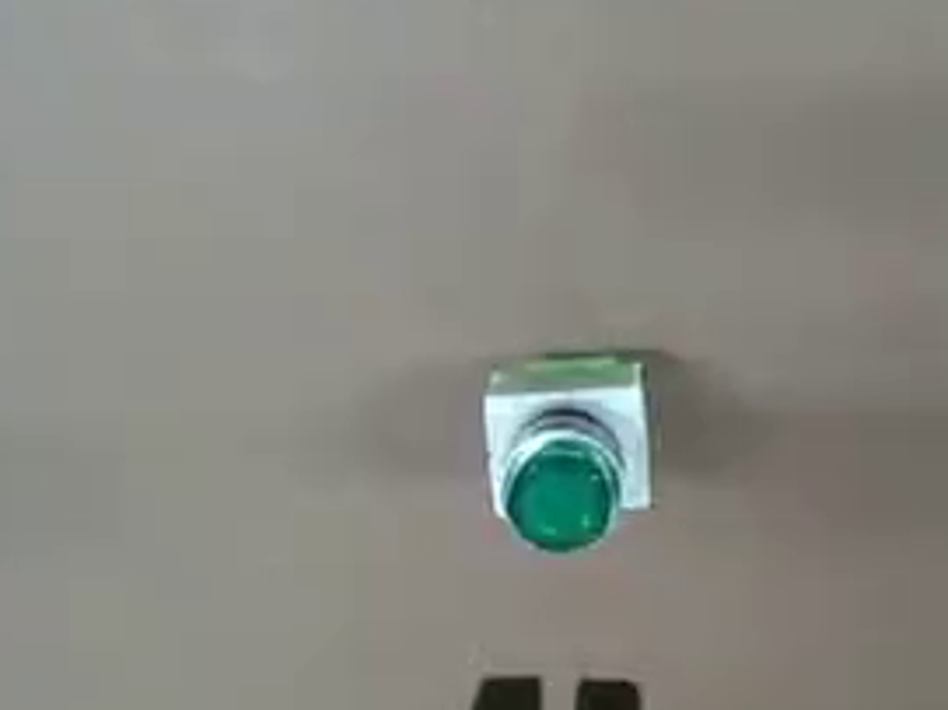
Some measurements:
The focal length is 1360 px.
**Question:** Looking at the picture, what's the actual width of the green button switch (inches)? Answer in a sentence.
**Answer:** Measured across, the green button switch comes to 0.9 inches.

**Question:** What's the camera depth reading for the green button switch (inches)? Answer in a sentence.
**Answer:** The green button switch sits 11.3 inches from the camera.

